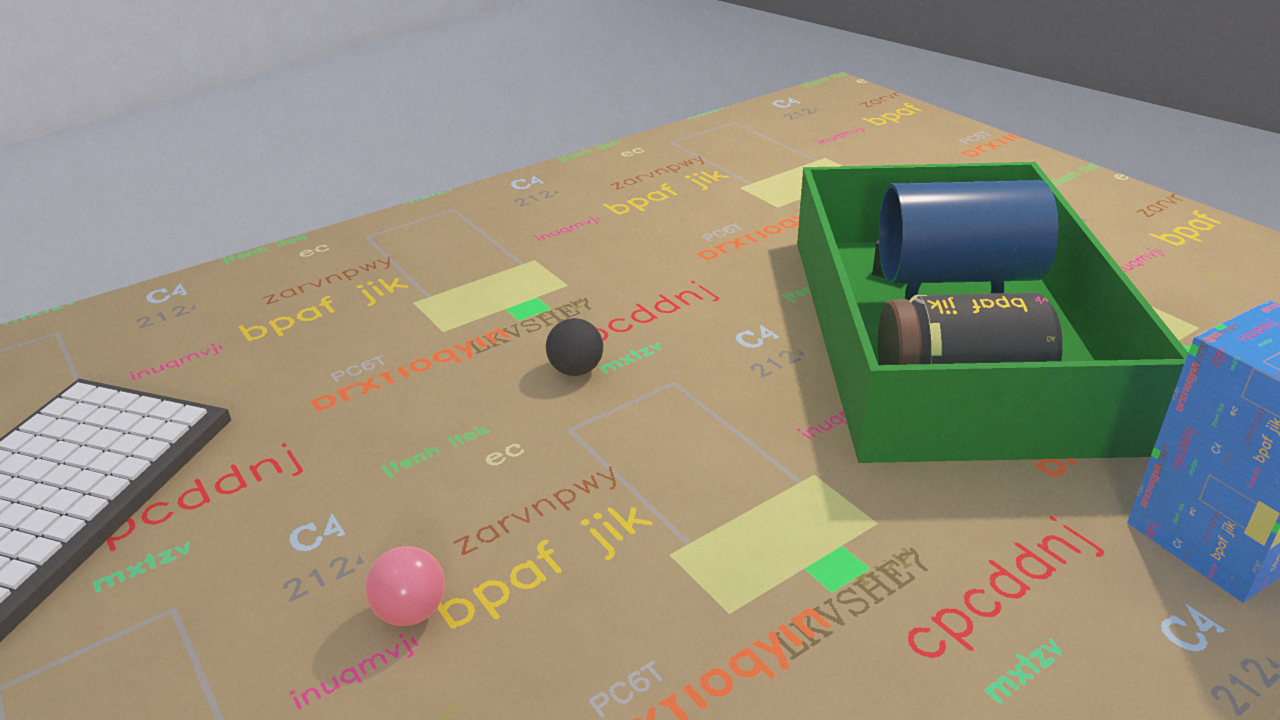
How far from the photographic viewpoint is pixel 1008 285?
2.706 feet

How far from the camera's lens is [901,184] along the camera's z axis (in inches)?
29.08

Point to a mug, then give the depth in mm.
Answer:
(967, 233), 714 mm

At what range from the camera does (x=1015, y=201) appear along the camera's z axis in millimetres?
718

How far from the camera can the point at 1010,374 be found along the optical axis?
0.611 m

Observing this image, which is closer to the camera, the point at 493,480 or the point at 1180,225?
the point at 493,480

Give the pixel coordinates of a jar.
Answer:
[969, 329]

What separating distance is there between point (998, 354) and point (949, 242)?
0.102 m

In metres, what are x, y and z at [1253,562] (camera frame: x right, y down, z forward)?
(0.332, 0.109, 0.535)

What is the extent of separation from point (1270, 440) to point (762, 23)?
11.061ft

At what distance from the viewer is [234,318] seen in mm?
816

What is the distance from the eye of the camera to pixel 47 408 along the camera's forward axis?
693mm

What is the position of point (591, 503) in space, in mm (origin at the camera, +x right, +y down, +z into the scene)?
(-31, 91, 627)

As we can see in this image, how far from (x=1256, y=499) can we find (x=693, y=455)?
12.66 inches

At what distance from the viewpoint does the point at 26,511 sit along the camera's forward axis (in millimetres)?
608

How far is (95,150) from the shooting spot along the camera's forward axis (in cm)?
279.7

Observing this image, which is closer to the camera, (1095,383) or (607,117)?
(1095,383)

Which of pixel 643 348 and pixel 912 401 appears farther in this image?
pixel 643 348

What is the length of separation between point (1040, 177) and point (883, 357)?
25.3 centimetres
